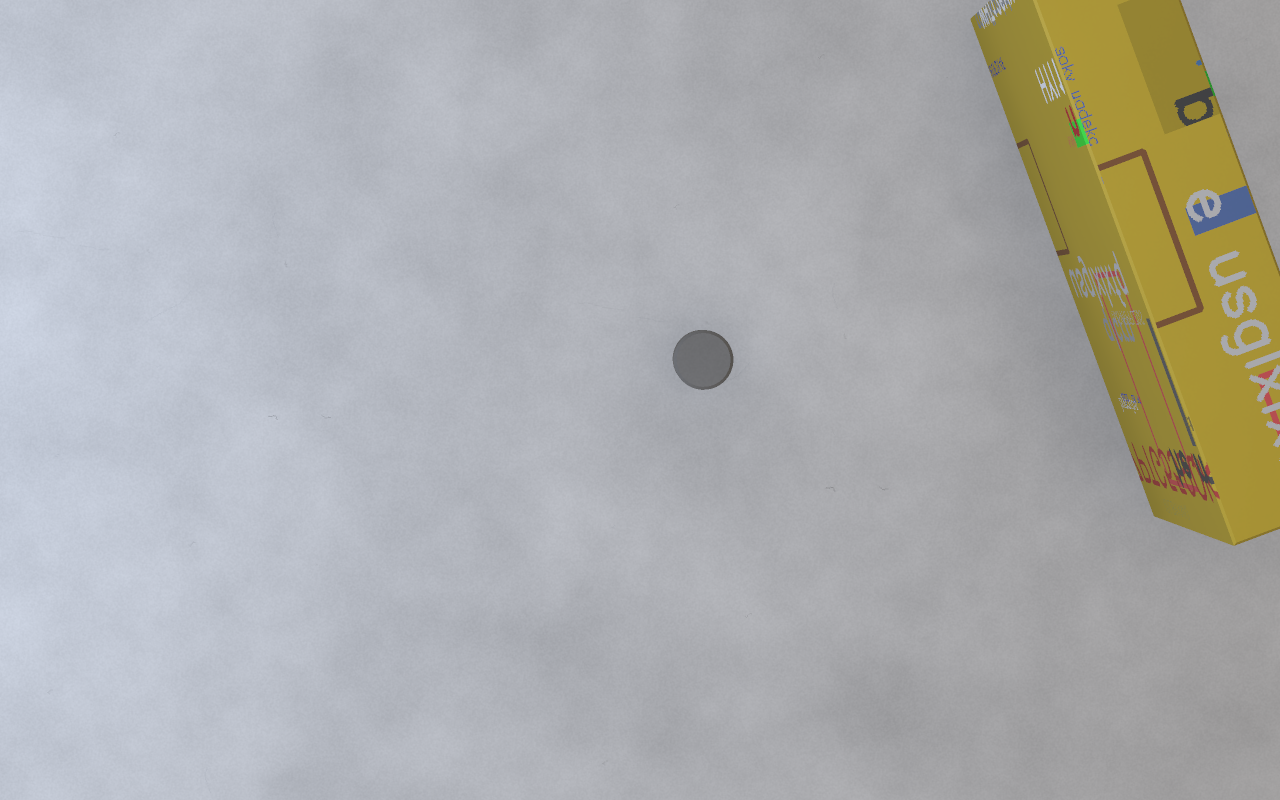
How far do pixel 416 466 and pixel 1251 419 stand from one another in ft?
0.884

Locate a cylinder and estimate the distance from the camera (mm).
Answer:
(703, 359), 684 mm

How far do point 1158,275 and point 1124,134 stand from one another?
4.1 cm

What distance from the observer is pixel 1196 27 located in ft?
2.318

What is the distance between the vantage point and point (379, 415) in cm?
71.1

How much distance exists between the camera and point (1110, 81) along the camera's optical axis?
60.9cm

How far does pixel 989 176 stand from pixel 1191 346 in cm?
12.0

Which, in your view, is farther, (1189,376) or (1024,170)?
(1024,170)

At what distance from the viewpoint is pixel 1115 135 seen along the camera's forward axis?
0.610 meters

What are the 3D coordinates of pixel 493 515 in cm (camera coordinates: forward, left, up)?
(71.2, 4.9, -3.9)

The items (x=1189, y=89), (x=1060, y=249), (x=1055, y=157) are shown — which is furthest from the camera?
(x=1060, y=249)

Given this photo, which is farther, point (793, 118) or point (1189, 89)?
point (793, 118)

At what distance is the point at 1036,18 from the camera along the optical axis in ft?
2.013

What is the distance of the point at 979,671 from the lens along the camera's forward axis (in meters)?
0.714

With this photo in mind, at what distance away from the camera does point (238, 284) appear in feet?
2.329

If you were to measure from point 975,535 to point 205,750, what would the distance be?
267mm

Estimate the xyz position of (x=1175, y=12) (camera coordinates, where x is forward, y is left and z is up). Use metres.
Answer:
(0.609, -0.153, 0.110)

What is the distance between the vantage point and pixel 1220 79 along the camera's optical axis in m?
0.707
